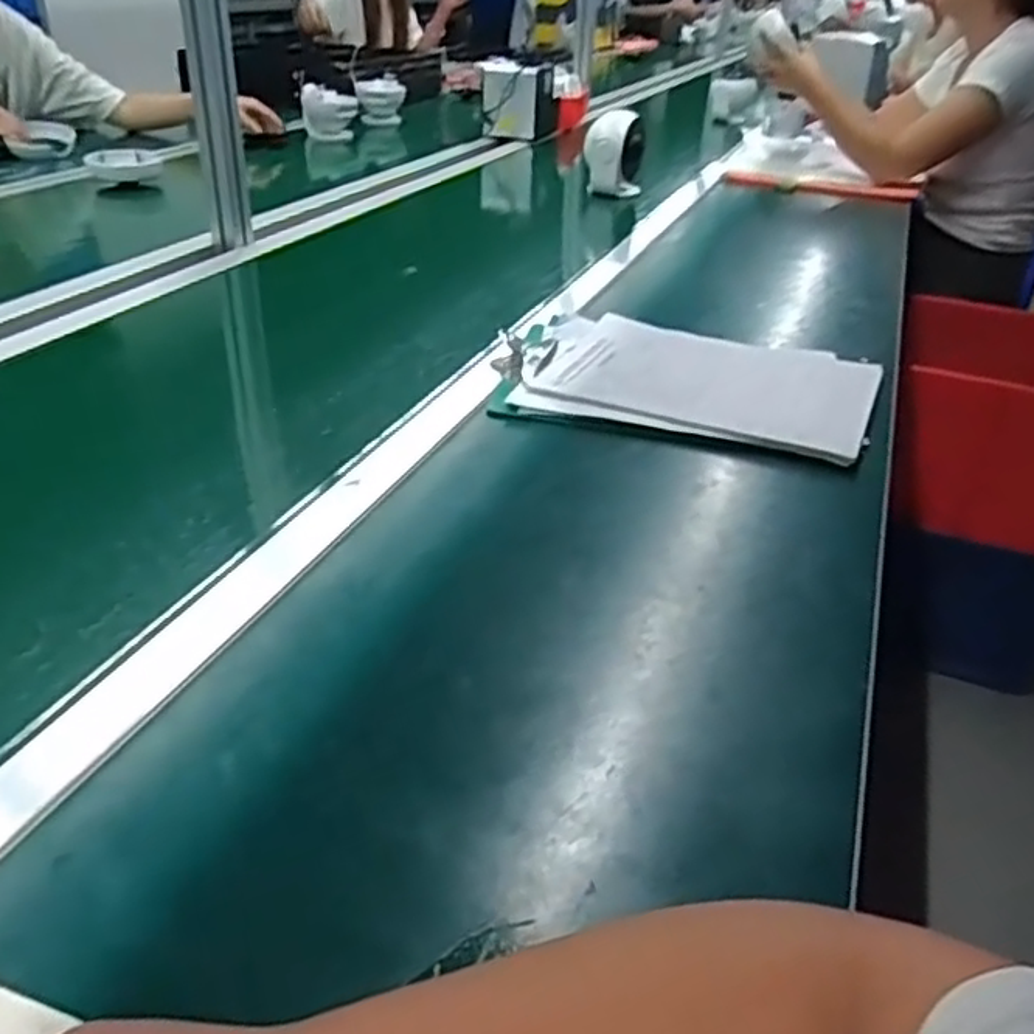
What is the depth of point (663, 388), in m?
0.838
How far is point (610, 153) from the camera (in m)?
1.512
